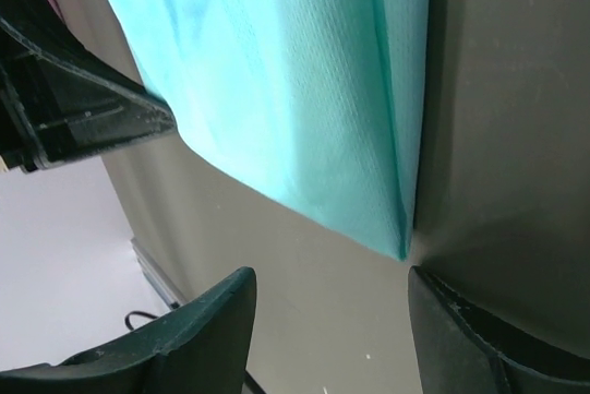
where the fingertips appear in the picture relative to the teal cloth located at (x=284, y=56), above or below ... below
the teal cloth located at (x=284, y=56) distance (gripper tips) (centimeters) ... 7.3
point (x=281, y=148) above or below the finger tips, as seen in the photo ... above
